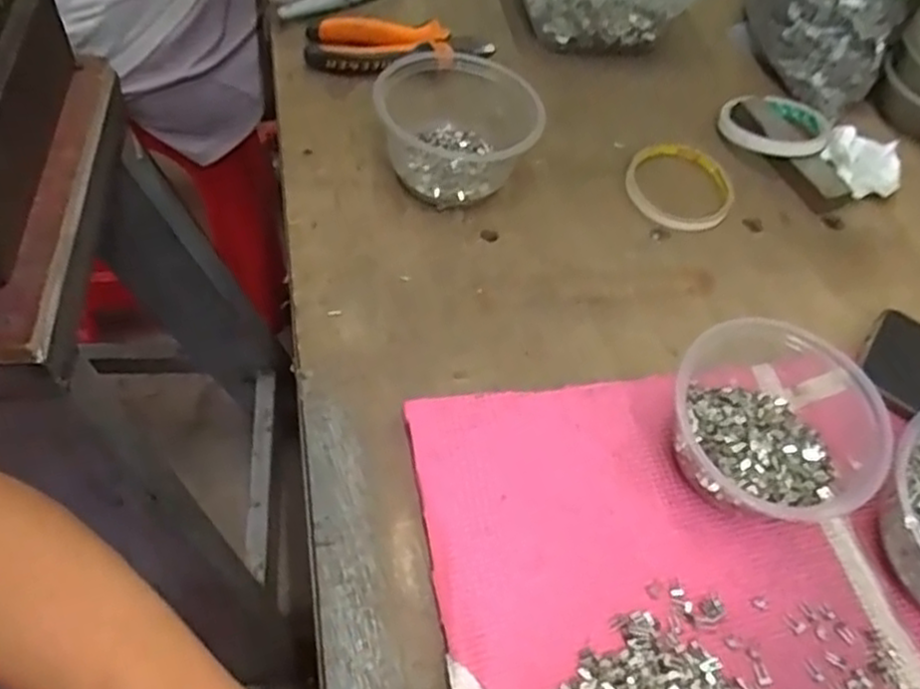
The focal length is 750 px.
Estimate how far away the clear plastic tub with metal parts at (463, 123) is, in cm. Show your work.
Edges: (376, 114), (546, 114)
Real size across the line of sight ~ 12.2 cm
Size in pixels = 546 - 376 = 170 px
Depth = focal length * real size / size in pixels = 750 * 12.2 / 170 = 53.8 cm
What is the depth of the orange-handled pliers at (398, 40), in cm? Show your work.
Edges: (305, 45), (495, 46)
Real size across the line of sight ~ 15.5 cm
Size in pixels = sqrt((495 - 305)**2 + (46 - 45)**2) = 190 px
Depth = focal length * real size / size in pixels = 750 * 15.5 / 190 = 61.2 cm
